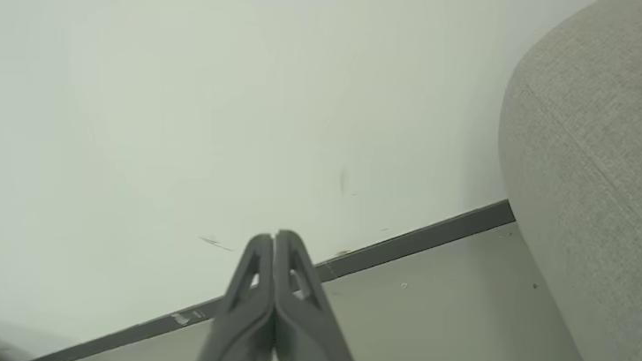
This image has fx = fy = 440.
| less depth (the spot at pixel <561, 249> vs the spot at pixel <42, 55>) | spot at pixel <561, 249> |
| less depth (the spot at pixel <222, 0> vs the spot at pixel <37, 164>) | spot at pixel <222, 0> |
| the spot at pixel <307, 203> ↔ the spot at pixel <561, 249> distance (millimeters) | 389 |
